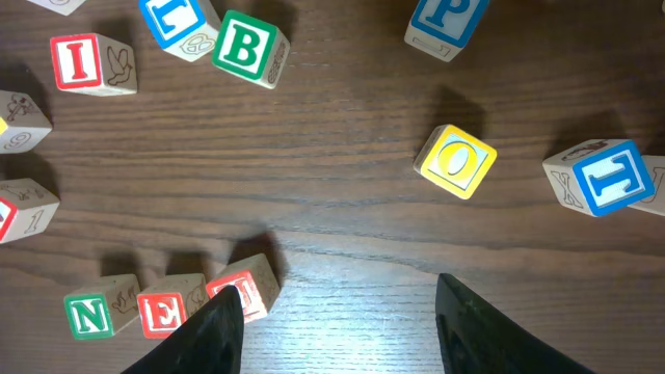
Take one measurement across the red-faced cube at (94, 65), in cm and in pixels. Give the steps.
True span ≈ 3.4 cm
Edges: (94, 33), (94, 95)
Span in the image = 95 − 33 = 62 px
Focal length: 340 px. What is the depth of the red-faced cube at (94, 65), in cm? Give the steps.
Depth = focal length × true span / span in the image = 340 × 3.4 / 62 = 18.6 cm
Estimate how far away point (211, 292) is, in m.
0.20
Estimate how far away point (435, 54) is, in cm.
19.1
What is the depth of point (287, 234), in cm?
22.1
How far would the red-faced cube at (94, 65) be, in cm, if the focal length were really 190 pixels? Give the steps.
Depth = focal length × true span / span in the image = 190 × 3.4 / 62 = 10.4 cm
